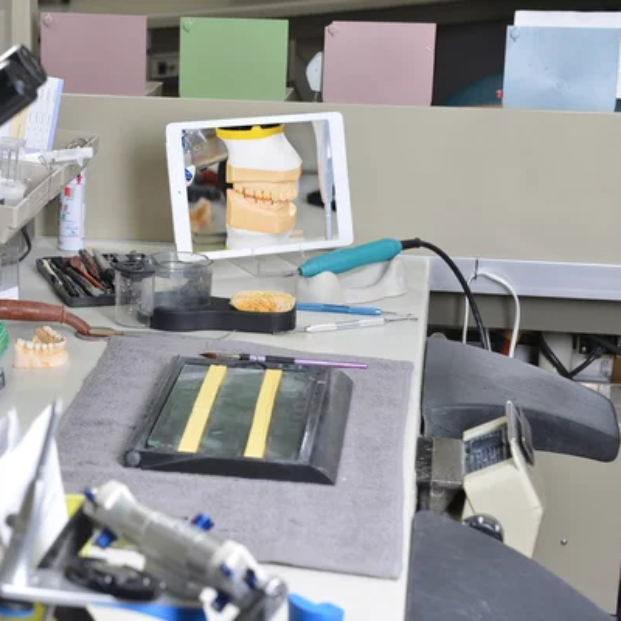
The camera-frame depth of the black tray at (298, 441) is 77 inches.
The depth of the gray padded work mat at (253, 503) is 73 inches.
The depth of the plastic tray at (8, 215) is 83 inches.
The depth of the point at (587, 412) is 95 inches.
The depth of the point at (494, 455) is 88 inches.
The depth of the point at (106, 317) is 95 inches.
